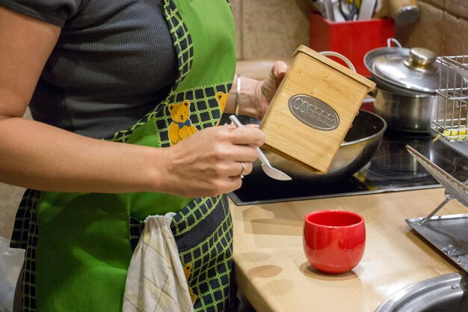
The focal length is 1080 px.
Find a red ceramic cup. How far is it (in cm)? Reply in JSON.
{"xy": [334, 240], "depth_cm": 152.4}
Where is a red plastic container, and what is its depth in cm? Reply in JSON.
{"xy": [350, 37], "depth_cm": 251.6}
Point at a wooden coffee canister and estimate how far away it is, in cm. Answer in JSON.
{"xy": [314, 110], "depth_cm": 159.6}
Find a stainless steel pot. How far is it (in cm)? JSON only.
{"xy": [346, 153], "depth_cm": 180.2}
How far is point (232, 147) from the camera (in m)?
1.451
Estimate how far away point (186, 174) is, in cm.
144.9
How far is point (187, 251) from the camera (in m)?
1.585
